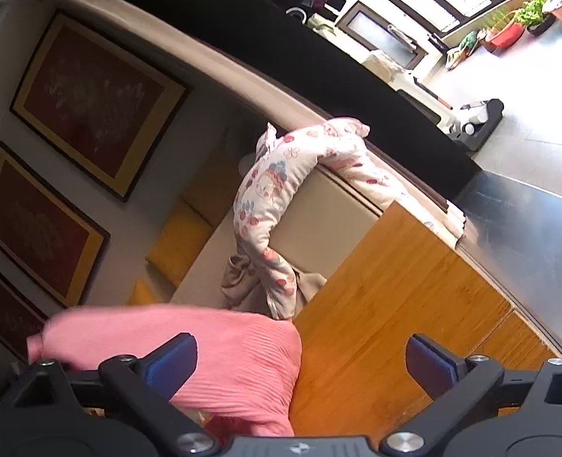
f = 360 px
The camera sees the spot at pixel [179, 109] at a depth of 1.65m.
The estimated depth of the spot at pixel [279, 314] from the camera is 0.87m.
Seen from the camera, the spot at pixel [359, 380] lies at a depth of 0.22m.
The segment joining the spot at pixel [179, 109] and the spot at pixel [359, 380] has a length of 1.68m.
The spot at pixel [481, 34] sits 2.13m from the camera.
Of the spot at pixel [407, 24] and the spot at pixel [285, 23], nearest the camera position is the spot at pixel [285, 23].
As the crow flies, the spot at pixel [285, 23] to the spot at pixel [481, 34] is 1.93m.
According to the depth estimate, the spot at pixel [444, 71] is 2.93m from the camera.
